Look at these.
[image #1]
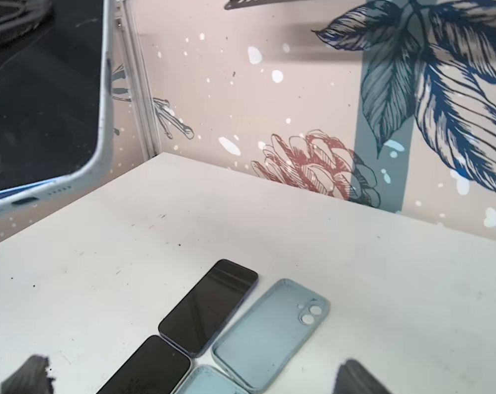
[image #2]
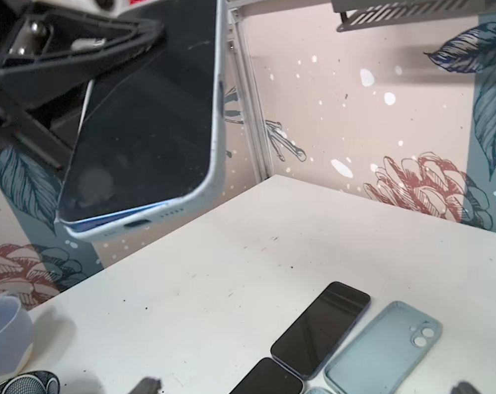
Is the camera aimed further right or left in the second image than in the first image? Left.
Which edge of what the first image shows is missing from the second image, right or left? Right.
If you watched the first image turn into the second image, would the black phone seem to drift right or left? Right.
